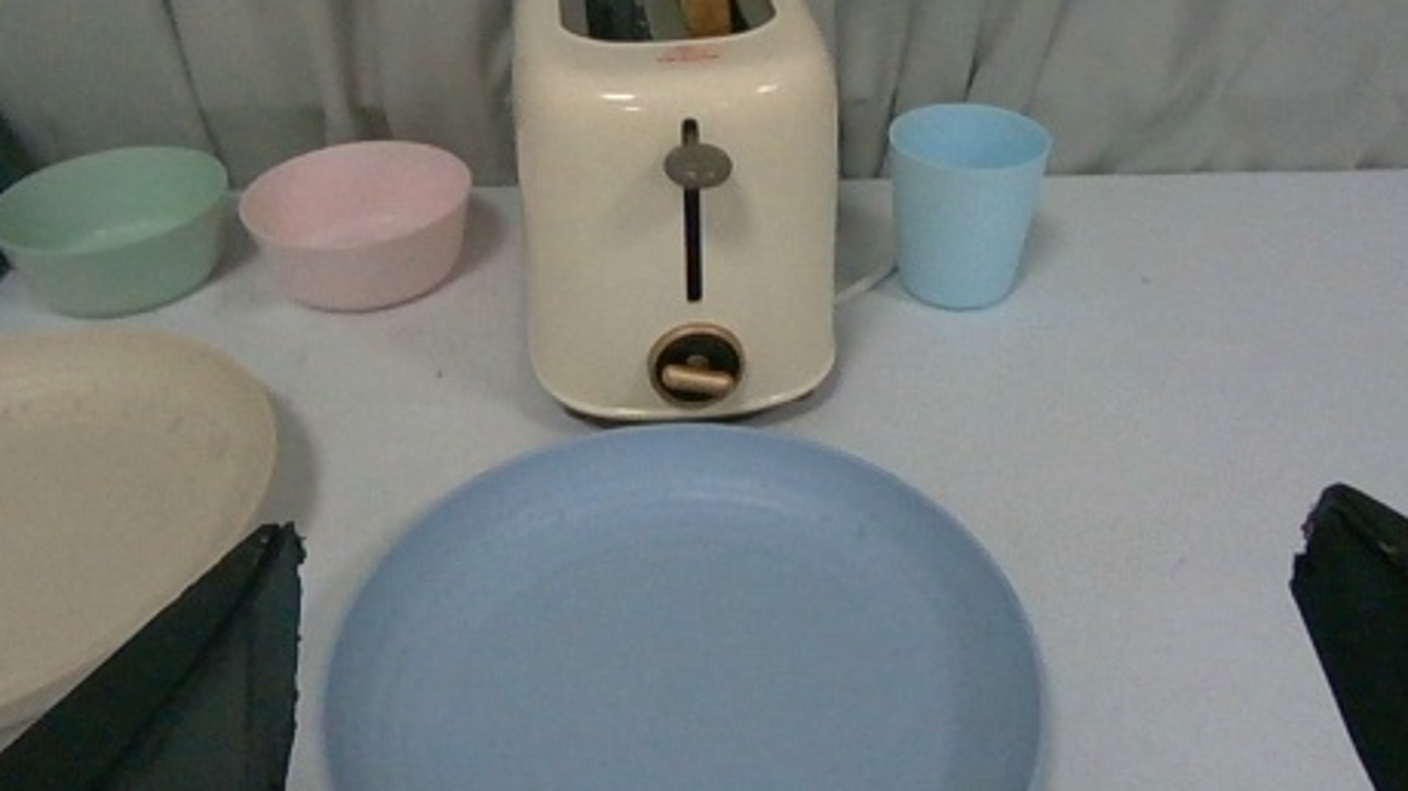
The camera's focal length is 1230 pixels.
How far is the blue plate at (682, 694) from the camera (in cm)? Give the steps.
True size ≈ 22.1 cm
Edges: (323, 702), (1044, 702)
Size in pixels = 1044 - 323 = 721 px
Distance from the camera = focal length · true size / size in pixels = 1230 · 22.1 / 721 = 37.7 cm
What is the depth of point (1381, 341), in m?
0.570
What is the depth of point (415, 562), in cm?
43.0
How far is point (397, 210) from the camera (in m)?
0.668
